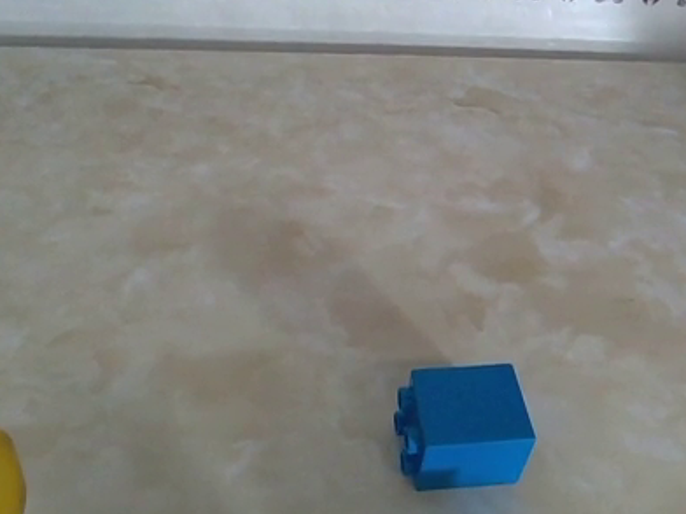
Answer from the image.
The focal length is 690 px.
From where the picture was taken, the blue lego near (461, 418) is about 24 centimetres away.
The lateral shift required before the jaws line up with the blue lego near (461, 418) is 3 centimetres right.
